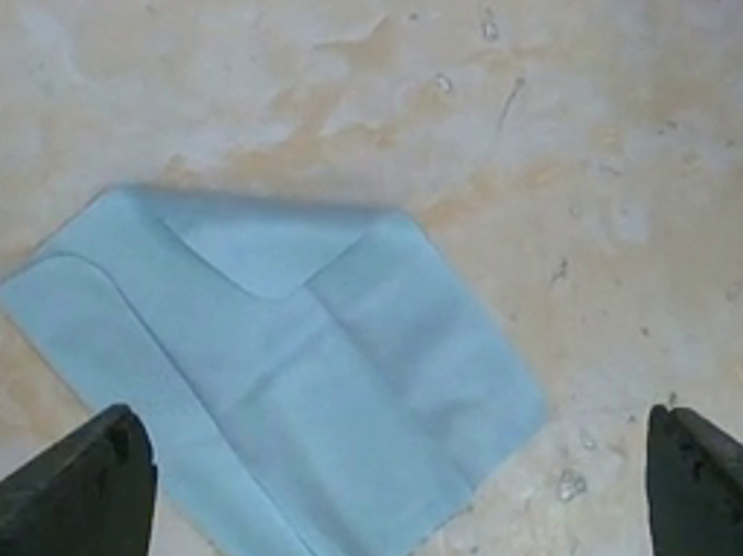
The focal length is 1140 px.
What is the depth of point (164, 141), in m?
0.33
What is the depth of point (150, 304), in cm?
32.1
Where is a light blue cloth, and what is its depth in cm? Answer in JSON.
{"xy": [330, 394], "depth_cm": 33.1}
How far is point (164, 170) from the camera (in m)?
0.33
